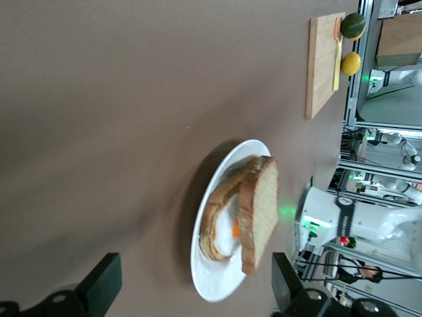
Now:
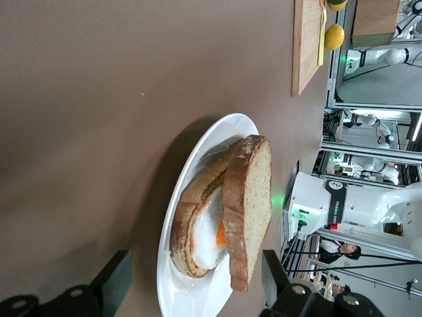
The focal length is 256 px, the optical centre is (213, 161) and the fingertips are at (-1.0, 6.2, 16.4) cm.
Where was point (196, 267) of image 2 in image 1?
[216, 252]
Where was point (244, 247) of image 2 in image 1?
[253, 239]
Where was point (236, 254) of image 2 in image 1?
[246, 244]
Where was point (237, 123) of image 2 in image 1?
[253, 146]
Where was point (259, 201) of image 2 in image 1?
[266, 206]
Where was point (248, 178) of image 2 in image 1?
[257, 188]
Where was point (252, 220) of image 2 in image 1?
[260, 220]
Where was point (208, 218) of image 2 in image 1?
[227, 216]
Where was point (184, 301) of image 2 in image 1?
[206, 278]
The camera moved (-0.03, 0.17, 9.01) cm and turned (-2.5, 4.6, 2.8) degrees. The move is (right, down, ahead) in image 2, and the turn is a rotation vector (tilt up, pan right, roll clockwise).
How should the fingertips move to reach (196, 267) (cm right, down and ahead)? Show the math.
Match in image 1: (216, 252)
Lens distortion: small
Without the rotation = (216, 252) rotated by (2.5, -4.6, -2.8) degrees = (200, 240)
Disparity in y = 240 - 267 = -27 px
Pixels from centre = 240 - 161 = 79 px
Depth = (focal length × move down - pixels from centre × move ahead) / disparity = (256 × 0.17 - 79 × 9.01) / (-27) = (43.52 - 711.79) / (-27) = -668.27 / (-27) = 24.8 cm
Right of the camera = (x - centre x) × depth / focal length = (196 - 213) × 24.8 / 256 = -1.6 cm
Down from the camera = (y - centre y) × depth / focal length = (267 - 161) × 24.8 / 256 = 10.3 cm
From the fingertips = (right, down, depth) - fingertips = (-1.6, 10.3, 24.8) - (-1.0, 6.2, 16.4) = (-0.6, 4.1, 8.4) cm
If I closed now, would that point be between the fingertips? no
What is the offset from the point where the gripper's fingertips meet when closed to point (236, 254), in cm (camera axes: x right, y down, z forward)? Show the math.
Match in image 1: (246, 244)
Lens distortion: small
Without the rotation = (246, 244) rotated by (2.5, -4.6, -2.8) degrees = (229, 230)
Disparity in y = 230 - 254 = -24 px
Pixels from centre = 230 - 161 = 69 px
Depth = (focal length × move down - pixels from centre × move ahead) / disparity = (256 × 0.17 - 69 × 9.01) / (-24) = (43.52 - 621.69) / (-24) = -578.17 / (-24) = 24.1 cm
Right of the camera = (x - centre x) × depth / focal length = (236 - 213) × 24.1 / 256 = 2.2 cm
Down from the camera = (y - centre y) × depth / focal length = (254 - 161) × 24.1 / 256 = 8.8 cm
From the fingertips = (right, down, depth) - fingertips = (2.2, 8.8, 24.1) - (-1.0, 6.2, 16.4) = (3.2, 2.6, 7.7) cm
If I closed now, would that point be between the fingertips? no
